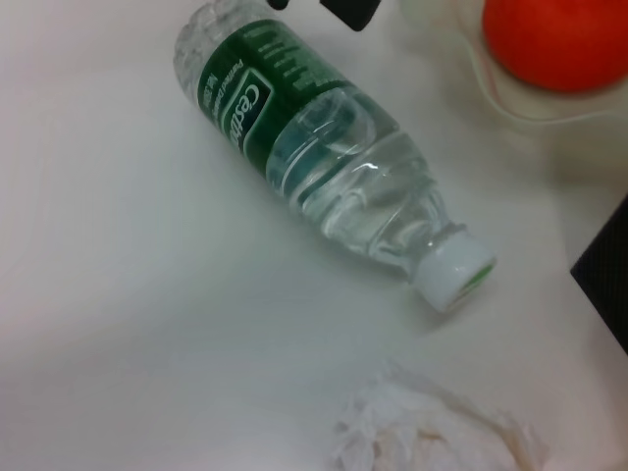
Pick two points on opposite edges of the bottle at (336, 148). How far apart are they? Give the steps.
Real span: about 5.7 cm
Edge pixels: (284, 201), (379, 106)
Apparent span = sqrt((379 - 284)^2 + (201 - 106)^2) = 134 px
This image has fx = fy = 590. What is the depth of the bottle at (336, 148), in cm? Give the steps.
Distance = focal length * real span / apparent span = 590 * 5.7 / 134 = 25.1 cm
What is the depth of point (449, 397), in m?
0.243
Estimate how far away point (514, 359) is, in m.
0.251
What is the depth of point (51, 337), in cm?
25.9
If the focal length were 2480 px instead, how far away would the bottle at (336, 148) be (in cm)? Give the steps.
Distance = focal length * real span / apparent span = 2480 * 5.7 / 134 = 105.5 cm
